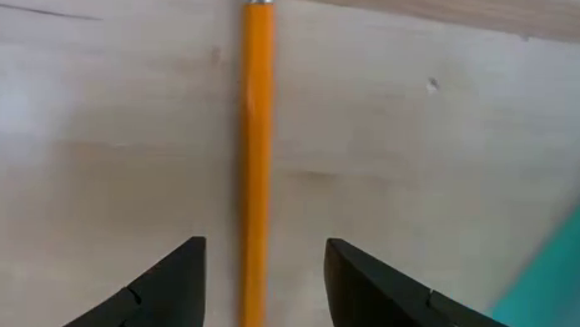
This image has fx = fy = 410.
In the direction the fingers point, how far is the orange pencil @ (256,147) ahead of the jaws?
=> 1.0 cm
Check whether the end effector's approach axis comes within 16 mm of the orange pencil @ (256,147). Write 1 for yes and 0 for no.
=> 0
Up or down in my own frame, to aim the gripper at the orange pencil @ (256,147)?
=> up
